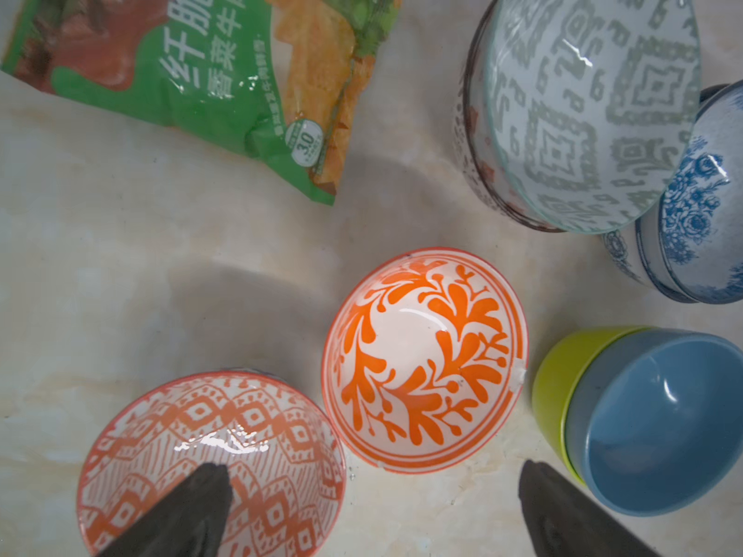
Q: How far is the packet at (x=197, y=95) displaced sideways from the gripper fingers in meters?
A: 0.072m left
Q: How much left-right adjustment before the fingers are lined up with the leaf bowl at (x=425, y=356) in meters?
A: 0.041m right
Q: Looking through the gripper camera, what's the vertical distance between the gripper's aim line and the packet at (x=197, y=95) in meters?
A: 0.098m up
Q: What's the approach distance from the fingertips to the packet at (x=197, y=95) in meters?
A: Roughly 0.096m
Q: Am I, at my fingertips, closer than 0.079m to the diamond bowl at (x=211, y=434)? (yes/no)
A: No
